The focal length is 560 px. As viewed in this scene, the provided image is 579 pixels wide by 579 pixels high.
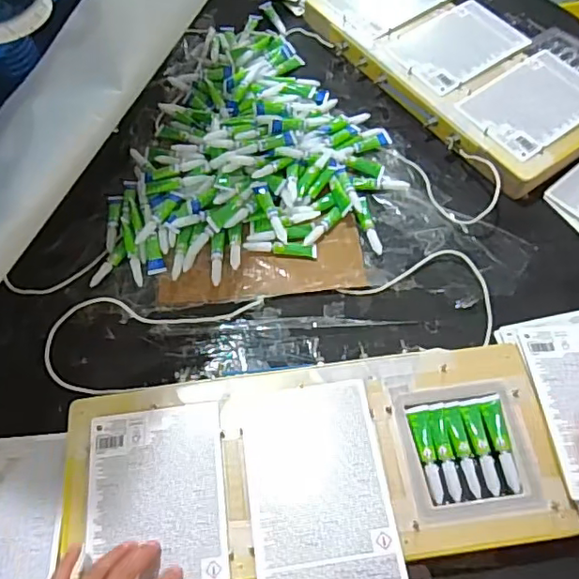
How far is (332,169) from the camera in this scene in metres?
0.666

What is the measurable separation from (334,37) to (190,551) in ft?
2.182

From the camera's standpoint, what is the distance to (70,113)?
0.511 m

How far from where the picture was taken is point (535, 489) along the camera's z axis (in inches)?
19.23

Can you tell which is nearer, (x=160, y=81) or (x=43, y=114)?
(x=43, y=114)

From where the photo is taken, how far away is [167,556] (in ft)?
1.514

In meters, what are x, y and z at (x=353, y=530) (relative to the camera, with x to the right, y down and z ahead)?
(0.051, 0.193, 0.462)

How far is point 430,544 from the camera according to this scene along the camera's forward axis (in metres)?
0.471

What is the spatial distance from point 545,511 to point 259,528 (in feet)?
0.784

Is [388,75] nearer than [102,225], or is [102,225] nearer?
[102,225]

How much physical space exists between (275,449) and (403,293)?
224mm

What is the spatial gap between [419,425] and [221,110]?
1.515 feet

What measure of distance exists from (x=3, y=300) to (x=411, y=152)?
1.670 feet

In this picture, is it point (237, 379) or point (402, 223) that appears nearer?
point (237, 379)

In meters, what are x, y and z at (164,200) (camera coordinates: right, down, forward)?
(-0.146, -0.105, 0.642)

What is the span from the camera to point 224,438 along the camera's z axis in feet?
1.649

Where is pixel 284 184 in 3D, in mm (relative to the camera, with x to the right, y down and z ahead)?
(-6, -122, 639)

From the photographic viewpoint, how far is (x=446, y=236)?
0.644 meters

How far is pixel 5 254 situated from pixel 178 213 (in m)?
0.202

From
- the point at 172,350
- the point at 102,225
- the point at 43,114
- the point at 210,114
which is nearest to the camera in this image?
the point at 43,114

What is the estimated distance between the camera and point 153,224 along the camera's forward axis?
628 millimetres

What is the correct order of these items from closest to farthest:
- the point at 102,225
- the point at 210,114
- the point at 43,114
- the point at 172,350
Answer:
the point at 43,114, the point at 172,350, the point at 102,225, the point at 210,114

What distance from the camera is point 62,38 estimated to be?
52.8cm
